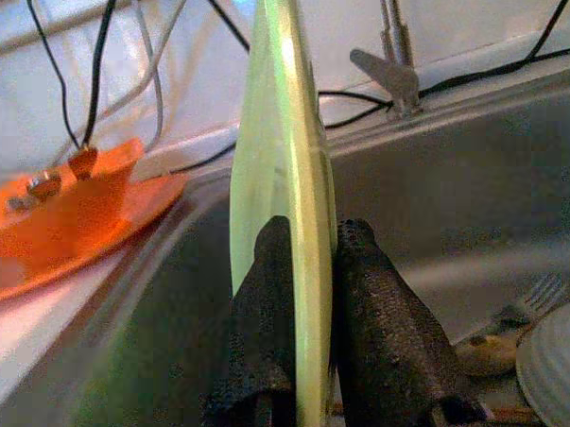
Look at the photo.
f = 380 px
- Identify whichever of the point at <423, 109> and the point at <353, 406> lies farther from the camera.
- the point at <423, 109>
- So how far away from us is the point at <4, 175> in this picture, in millimetres?
- 507 mm
- What's the depth of the point at <124, 110> in this frame, in millimetres?
- 457 mm
- Of the point at <568, 80> and the point at <55, 348>, which one is farther from the camera?
- the point at <568, 80>
- Range to the point at <12, 122>, in millimetres?
- 475 mm
